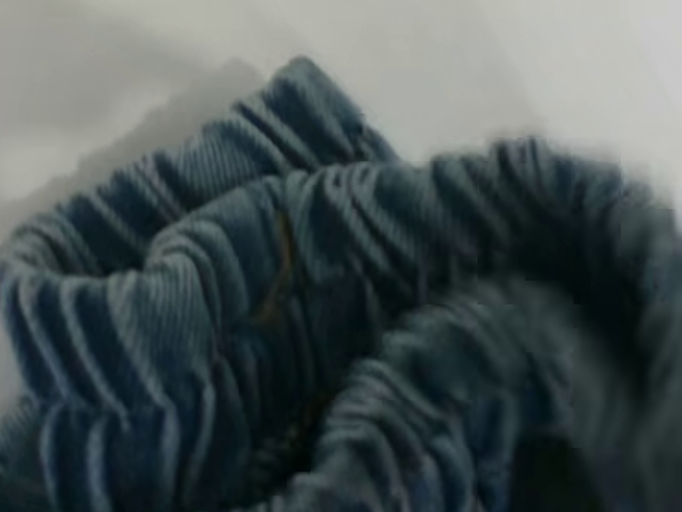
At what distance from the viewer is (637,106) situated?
1.228 ft

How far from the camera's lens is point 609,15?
36.9 cm

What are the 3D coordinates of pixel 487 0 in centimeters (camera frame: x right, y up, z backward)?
(5.3, 9.2, -33.6)

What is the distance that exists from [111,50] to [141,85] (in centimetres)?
1.2

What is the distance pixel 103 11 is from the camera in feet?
0.84

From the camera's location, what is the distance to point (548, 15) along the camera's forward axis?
351 mm

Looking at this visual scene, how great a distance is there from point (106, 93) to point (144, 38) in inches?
0.80

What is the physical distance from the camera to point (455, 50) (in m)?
0.33

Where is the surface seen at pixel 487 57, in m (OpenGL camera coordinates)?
(0.053, 0.072, -0.334)

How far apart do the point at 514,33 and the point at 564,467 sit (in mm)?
254

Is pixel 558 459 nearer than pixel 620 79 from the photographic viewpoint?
Yes

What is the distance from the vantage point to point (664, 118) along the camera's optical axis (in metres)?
0.38

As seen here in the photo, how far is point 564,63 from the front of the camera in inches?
13.93

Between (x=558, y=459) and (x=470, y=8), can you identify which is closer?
(x=558, y=459)

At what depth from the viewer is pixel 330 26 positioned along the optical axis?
0.30 meters
